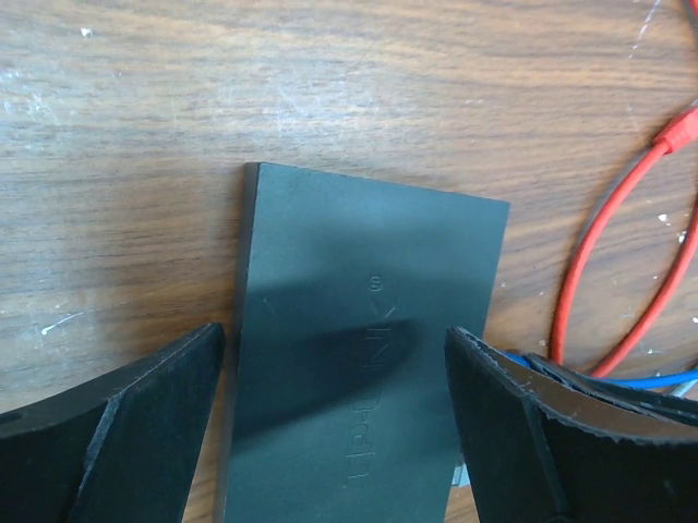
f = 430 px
the switch at pixel [371, 251] to the spot at pixel [218, 182] straight line: 0.058 meters
point-to-point distance the spot at pixel [383, 37]–the spot at pixel [662, 240]: 0.207 meters
the switch at pixel [371, 251]/the spot at pixel [566, 254] closer to camera: the switch at pixel [371, 251]
distance the spot at pixel [344, 433] to the spot at pixel [320, 496]: 0.027 meters
the spot at pixel [320, 496] range from camera: 0.162 meters
depth at the spot at pixel [344, 433]: 0.160 meters
less depth (the spot at pixel [662, 240] vs the spot at pixel [356, 320]): the spot at pixel [356, 320]
